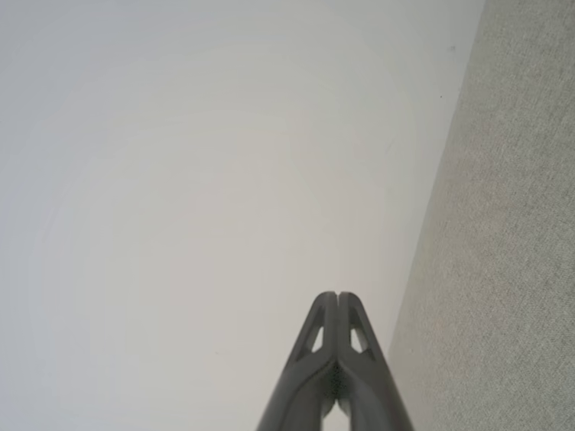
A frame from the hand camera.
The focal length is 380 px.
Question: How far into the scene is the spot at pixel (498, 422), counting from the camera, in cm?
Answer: 19.8

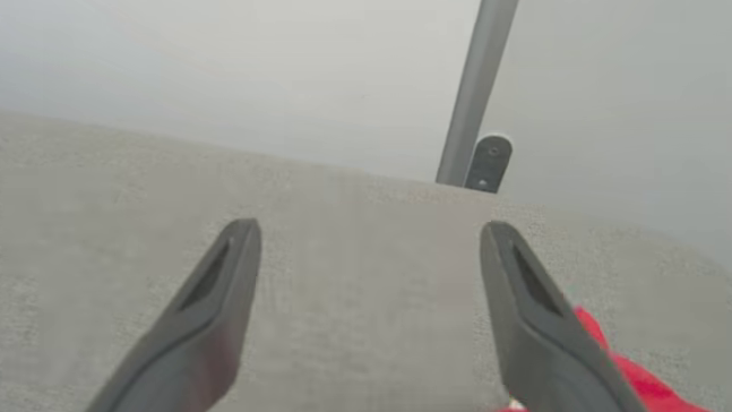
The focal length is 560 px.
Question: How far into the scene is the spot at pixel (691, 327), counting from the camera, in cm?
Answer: 34.9

